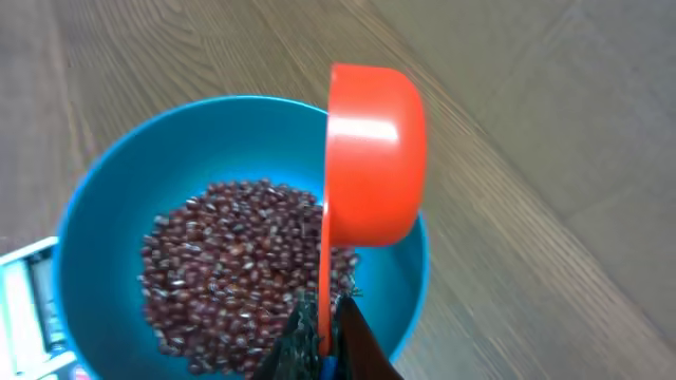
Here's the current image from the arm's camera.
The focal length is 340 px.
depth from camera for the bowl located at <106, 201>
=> 16.7 cm.
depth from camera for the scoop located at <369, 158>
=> 9.9 cm.
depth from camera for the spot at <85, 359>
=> 12.1 cm.
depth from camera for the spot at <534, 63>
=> 32.1 cm.
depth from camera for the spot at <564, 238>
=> 33.3 cm.
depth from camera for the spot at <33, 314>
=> 19.6 cm.
